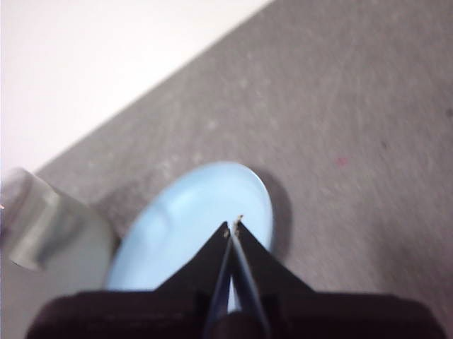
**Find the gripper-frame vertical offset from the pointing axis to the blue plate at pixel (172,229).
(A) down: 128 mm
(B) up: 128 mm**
A

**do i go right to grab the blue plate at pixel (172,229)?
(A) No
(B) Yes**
A

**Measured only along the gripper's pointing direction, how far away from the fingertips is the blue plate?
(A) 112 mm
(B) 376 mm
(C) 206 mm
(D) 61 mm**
C

